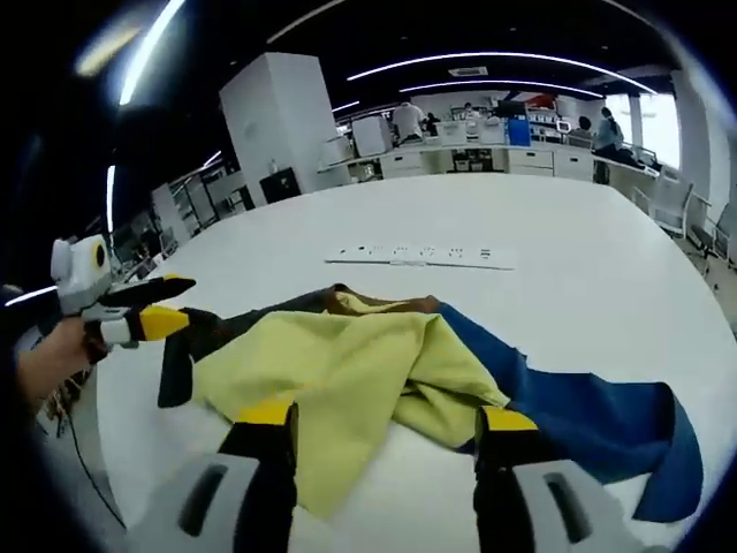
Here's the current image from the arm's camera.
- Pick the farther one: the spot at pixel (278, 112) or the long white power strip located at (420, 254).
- The spot at pixel (278, 112).
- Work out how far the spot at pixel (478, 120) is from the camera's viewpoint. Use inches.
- 61.4 in.
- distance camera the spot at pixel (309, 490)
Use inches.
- 4.9 in.
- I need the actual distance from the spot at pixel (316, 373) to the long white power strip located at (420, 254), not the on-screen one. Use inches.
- 8.9 in.
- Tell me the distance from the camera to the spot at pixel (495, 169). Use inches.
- 141.1 in.
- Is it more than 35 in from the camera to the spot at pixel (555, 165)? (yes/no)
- Yes.
